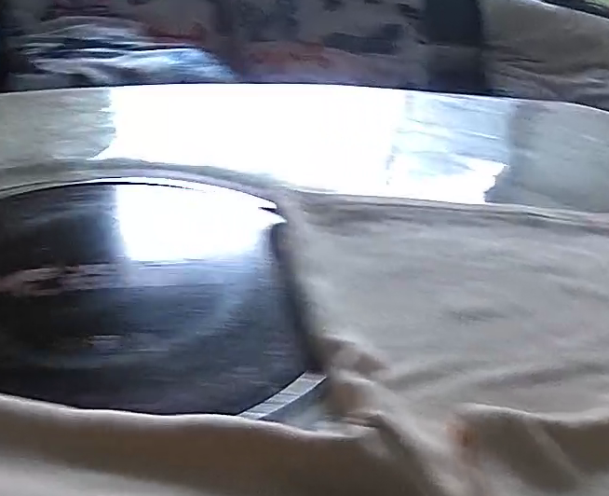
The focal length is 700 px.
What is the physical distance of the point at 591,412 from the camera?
243 mm

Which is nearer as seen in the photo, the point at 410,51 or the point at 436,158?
the point at 436,158

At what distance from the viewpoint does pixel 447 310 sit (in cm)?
29.8

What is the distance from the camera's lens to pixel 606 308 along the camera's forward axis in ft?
1.045

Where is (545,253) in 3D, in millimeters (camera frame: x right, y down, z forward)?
(132, 0, 363)

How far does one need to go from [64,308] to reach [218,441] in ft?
0.369

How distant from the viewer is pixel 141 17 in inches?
69.84

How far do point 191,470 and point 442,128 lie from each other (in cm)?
43.3

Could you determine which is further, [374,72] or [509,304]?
[374,72]

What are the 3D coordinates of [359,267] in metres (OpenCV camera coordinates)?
(0.026, 0.009, 0.325)

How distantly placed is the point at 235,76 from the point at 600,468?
1805 mm

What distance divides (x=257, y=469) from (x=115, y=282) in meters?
0.137

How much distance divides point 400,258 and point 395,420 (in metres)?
0.139

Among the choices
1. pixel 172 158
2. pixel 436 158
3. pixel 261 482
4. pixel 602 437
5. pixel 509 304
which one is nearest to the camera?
pixel 261 482

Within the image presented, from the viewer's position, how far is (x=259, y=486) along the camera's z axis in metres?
0.193

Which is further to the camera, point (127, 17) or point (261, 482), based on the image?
point (127, 17)

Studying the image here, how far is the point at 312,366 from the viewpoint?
26.1 cm

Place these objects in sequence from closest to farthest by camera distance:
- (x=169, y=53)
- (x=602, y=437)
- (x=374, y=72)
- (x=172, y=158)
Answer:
1. (x=602, y=437)
2. (x=172, y=158)
3. (x=169, y=53)
4. (x=374, y=72)

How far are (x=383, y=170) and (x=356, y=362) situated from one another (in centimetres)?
23.1

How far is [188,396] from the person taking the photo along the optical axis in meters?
0.238

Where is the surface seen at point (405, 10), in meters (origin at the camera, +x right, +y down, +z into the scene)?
(0.320, -0.724, 2.012)

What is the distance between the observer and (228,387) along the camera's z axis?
0.803 feet

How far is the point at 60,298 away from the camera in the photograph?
0.930ft
